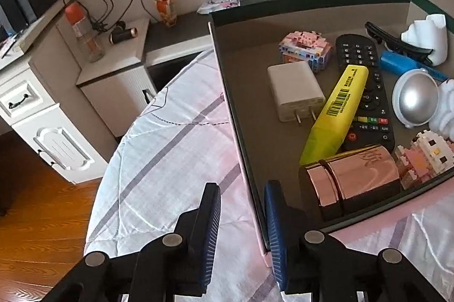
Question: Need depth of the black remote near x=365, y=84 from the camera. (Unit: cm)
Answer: The camera is 19.5 centimeters from the black remote near x=365, y=84.

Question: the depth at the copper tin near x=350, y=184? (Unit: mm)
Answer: Approximately 122 millimeters.

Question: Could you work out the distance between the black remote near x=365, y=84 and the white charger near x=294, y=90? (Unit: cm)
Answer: 6.2 centimeters

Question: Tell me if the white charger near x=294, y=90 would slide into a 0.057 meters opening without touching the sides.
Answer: Yes

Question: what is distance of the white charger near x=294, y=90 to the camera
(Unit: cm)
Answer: Estimated at 20.2 centimeters.

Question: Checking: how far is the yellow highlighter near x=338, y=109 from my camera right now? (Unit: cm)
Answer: The depth is 18.0 centimeters.

